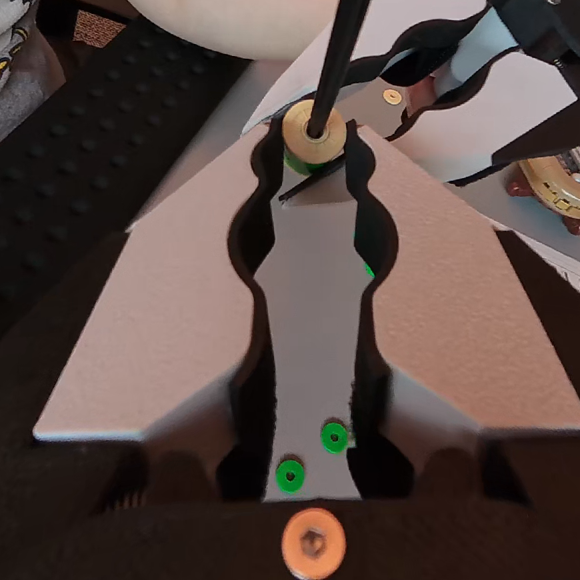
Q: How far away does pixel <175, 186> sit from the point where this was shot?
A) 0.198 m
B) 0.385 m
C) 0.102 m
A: B
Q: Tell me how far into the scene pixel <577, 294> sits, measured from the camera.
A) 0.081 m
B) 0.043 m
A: A
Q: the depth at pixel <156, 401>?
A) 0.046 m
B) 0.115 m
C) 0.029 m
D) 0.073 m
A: D
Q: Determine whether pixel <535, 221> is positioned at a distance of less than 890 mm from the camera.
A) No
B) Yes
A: B
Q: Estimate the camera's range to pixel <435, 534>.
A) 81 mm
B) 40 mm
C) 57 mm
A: C
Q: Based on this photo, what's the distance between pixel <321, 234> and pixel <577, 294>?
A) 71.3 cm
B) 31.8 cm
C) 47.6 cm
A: B
